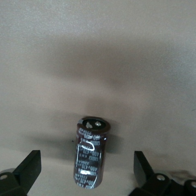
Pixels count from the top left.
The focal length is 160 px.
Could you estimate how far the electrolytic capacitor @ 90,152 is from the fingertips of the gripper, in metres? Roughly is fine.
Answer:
0.03 m.
